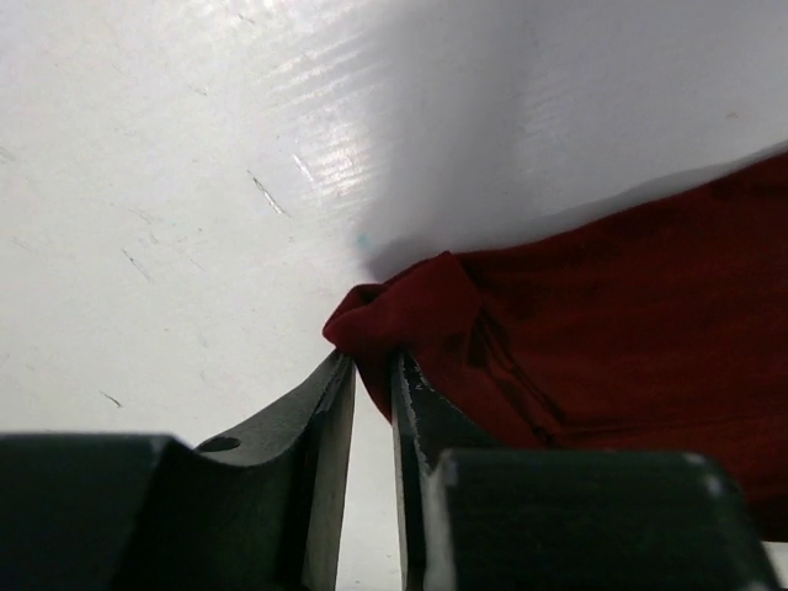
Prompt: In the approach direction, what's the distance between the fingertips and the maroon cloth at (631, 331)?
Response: 0.5 in

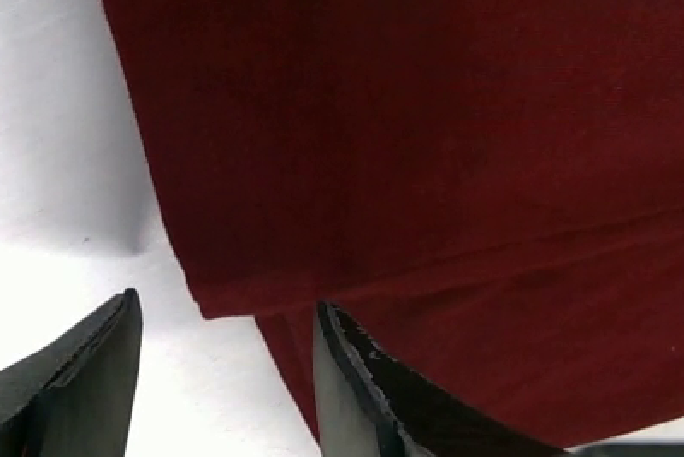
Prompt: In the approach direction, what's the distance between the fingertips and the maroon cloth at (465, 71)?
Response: 1.3 in

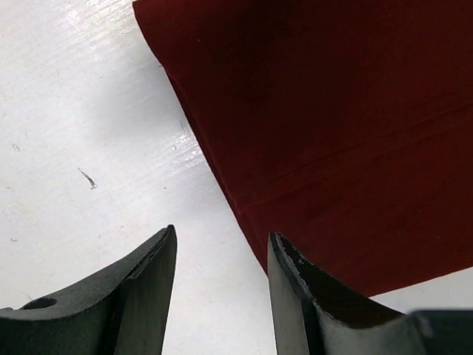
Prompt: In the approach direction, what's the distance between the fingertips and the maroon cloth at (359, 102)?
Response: 2.8 in

